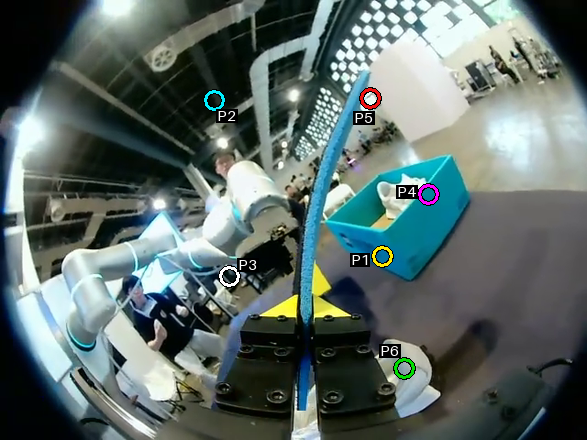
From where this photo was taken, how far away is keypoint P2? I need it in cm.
403 cm from the camera.
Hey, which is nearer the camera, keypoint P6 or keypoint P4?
It looks like keypoint P6 is nearer.
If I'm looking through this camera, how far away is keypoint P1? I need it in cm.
Its depth is about 42 cm.
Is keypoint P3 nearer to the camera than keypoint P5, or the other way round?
Keypoint P3 is closest.
